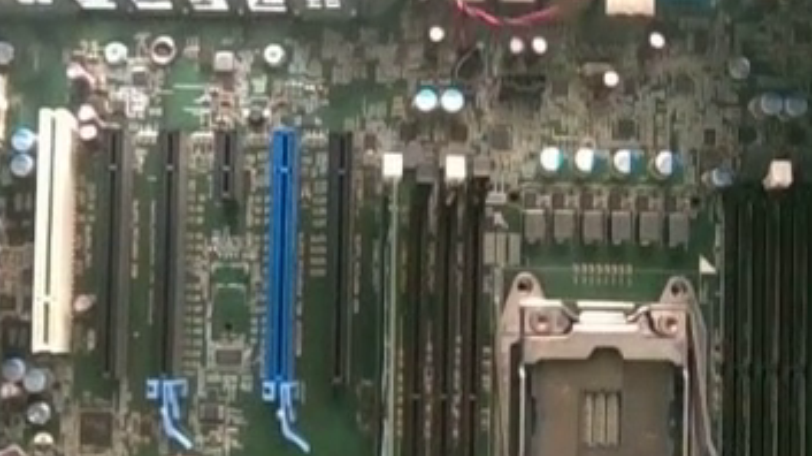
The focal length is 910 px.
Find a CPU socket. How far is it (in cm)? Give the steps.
Pixel: (603, 441)
Endpoints: (497, 416), (697, 419)
Size in the image = √((697 - 497)² + (419 - 416)²) = 200 px
True size ≈ 7.2 cm
Distance = focal length · true size / size in the image = 910 · 7.2 / 200 = 32.8 cm
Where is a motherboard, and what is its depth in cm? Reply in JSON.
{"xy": [415, 325], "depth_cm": 32.8}
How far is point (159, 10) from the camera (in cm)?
32.9
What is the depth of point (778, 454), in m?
0.33
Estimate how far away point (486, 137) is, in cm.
33.1
